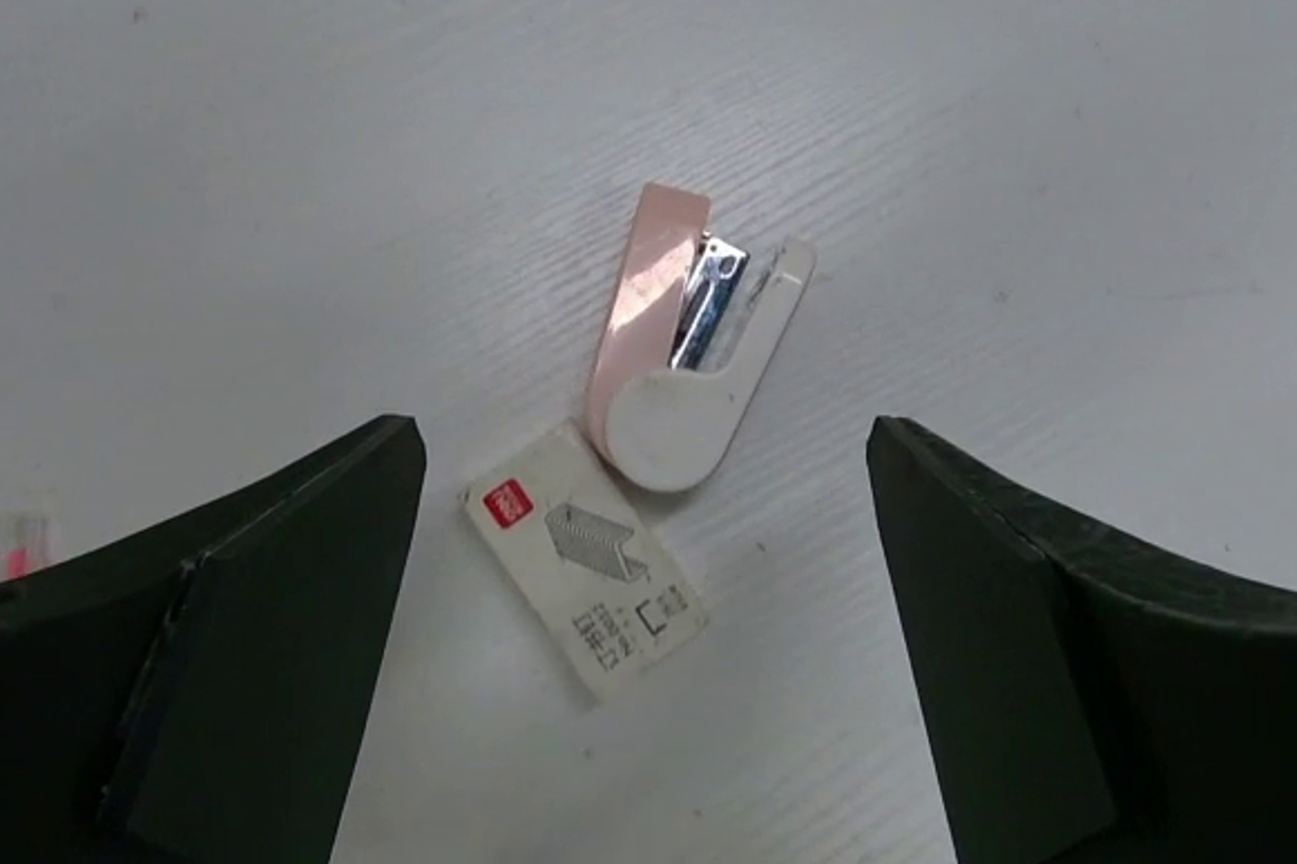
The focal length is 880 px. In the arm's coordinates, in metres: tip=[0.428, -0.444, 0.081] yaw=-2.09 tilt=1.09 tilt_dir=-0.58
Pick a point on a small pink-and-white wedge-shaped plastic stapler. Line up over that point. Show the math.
Small pink-and-white wedge-shaped plastic stapler: pixel (661, 411)
Spot straight below the gripper: (632, 449)
Gap right in the picture ~ 0.006 m
Gap up in the picture ~ 0.008 m
Picture right, in the arm's axes = (cos(yaw), sin(yaw)) = (cos(-2.09), sin(-2.09)) = (-0.496, -0.868)
Picture up, in the arm's axes = (-sin(yaw), cos(yaw)) = (0.868, -0.496)
Move = gap right * picture right + gap up * picture up = 0.006 * (-0.496, -0.868) + 0.008 * (0.868, -0.496) = (0.004, -0.009) m
New position = tip + move = (0.428, -0.444) + (0.004, -0.009) = (0.432, -0.453) m
Distance to move = sqrt(0.004**2 + (-0.009)**2) = 0.010 m
Already lined up (within 0.02 m)? 0.010 < 0.02, so yes
